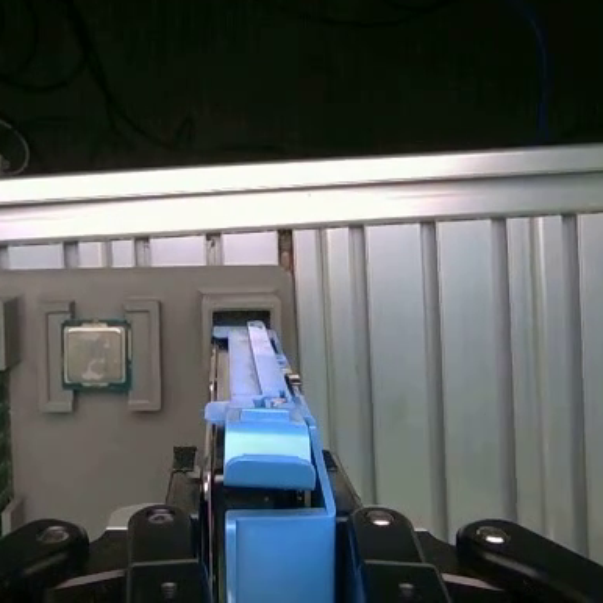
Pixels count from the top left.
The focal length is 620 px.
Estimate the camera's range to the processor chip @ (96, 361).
Approximately 32.7 cm
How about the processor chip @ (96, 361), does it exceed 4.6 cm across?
No
